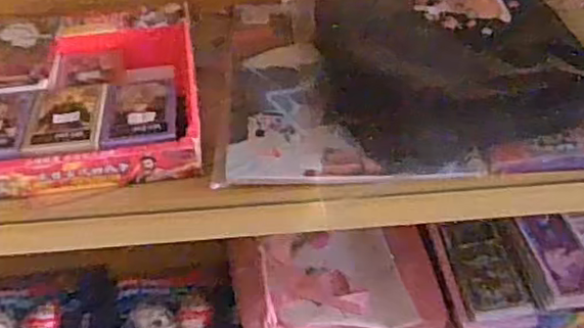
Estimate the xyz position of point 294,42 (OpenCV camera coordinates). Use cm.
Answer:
(0.2, -11.9, 67.7)

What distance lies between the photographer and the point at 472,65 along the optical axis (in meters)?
0.609

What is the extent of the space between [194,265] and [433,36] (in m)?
0.374

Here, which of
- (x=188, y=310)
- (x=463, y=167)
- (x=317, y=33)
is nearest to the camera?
(x=463, y=167)

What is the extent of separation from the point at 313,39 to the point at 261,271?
0.849 ft

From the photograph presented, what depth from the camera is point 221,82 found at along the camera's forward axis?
2.145 feet

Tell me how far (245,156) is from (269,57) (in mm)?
140

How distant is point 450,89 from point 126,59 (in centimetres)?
31.7

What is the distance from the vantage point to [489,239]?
77.5 cm

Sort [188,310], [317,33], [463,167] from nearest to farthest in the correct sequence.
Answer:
[463,167]
[317,33]
[188,310]

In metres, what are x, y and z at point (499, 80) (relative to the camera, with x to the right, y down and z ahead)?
(0.180, -0.072, 0.594)

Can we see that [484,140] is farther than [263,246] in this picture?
No

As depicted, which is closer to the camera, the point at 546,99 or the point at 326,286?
the point at 546,99

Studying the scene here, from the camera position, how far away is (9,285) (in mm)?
817

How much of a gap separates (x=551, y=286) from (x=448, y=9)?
1.007 ft

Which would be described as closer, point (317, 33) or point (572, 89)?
point (572, 89)

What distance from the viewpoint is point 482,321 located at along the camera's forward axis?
27.76 inches

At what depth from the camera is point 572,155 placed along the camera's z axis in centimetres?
56.0

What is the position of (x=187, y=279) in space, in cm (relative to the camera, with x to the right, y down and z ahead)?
(-11.9, 13.2, 78.2)

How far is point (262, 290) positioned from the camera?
28.85 inches

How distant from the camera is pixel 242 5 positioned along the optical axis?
0.750 metres

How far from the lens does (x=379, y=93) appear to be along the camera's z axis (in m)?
0.609

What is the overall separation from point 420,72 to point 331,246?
27.4 centimetres
